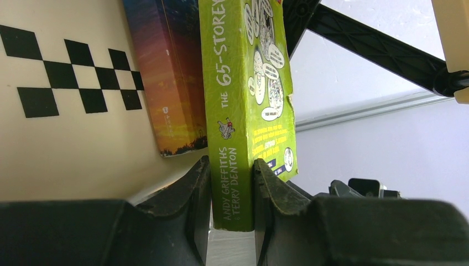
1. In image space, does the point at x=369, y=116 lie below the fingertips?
No.
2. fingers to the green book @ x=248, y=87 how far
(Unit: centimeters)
5.0 centimeters from the fingertips.
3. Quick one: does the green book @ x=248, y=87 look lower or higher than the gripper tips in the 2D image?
The green book @ x=248, y=87 is higher in the 2D image.
